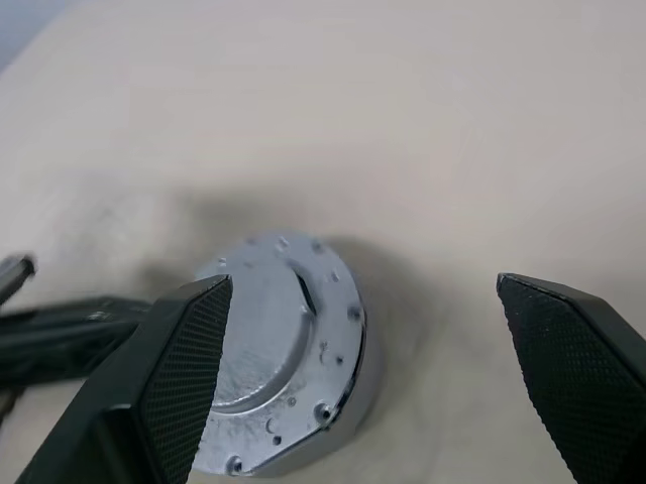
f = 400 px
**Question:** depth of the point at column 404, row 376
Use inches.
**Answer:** approximately 5.7 inches

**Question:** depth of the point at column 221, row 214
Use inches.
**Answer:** approximately 9.3 inches

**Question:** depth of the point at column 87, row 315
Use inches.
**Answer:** approximately 5.9 inches

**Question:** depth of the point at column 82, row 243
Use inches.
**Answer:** approximately 10.9 inches

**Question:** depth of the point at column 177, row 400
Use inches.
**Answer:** approximately 2.6 inches

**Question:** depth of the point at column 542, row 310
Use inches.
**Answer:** approximately 3.2 inches

